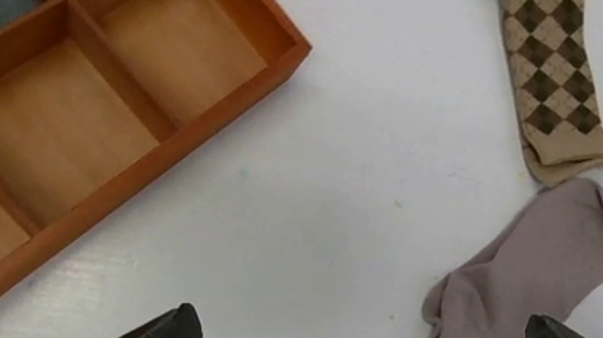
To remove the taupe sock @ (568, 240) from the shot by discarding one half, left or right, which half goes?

right

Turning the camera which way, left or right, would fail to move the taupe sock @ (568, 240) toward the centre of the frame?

left

